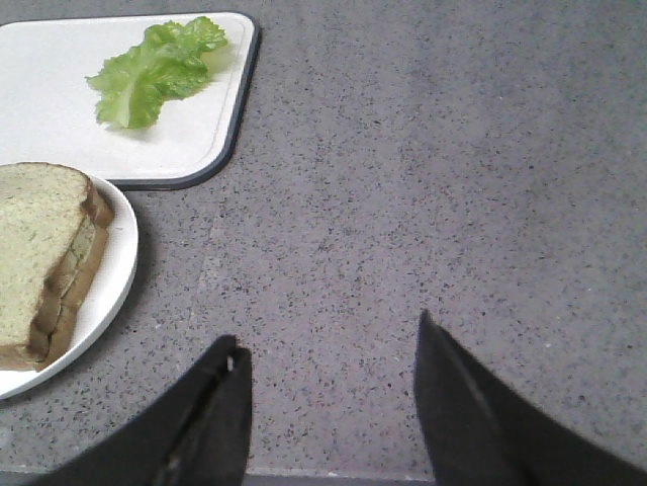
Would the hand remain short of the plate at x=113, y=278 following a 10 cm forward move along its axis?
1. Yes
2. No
1
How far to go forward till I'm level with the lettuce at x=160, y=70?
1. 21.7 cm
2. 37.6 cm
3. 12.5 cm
2
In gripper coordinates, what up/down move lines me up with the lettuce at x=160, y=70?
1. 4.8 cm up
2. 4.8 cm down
1
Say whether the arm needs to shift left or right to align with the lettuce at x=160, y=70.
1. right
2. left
2
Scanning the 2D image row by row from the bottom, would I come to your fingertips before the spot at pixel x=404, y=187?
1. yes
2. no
1
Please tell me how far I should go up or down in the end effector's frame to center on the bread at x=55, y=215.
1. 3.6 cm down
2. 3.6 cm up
1
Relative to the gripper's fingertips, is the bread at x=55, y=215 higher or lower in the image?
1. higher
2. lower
1
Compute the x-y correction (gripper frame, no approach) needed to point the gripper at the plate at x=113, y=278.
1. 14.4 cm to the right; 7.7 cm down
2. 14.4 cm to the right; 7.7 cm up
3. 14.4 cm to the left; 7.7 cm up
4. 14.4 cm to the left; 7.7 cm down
4
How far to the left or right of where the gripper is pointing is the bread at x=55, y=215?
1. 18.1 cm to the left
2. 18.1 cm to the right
1
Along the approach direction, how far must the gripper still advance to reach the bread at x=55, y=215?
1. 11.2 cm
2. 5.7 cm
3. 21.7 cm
3
